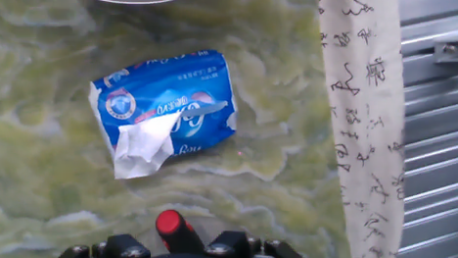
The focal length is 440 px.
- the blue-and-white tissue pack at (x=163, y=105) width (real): 14.1 centimetres
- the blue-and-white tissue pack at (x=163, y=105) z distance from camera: 45.6 centimetres
